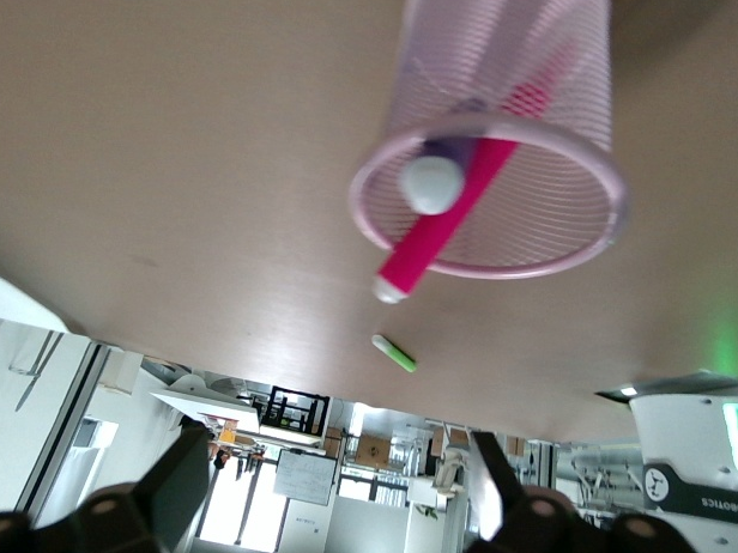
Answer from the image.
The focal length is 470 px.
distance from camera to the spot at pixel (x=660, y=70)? 19 centimetres
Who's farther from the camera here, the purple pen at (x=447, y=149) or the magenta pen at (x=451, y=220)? the magenta pen
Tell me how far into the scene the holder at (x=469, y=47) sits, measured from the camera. 15 centimetres
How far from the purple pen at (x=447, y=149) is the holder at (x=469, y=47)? 4 centimetres
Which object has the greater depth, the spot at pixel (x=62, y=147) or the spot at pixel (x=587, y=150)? the spot at pixel (x=62, y=147)
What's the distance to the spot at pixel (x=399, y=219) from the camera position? 17 centimetres
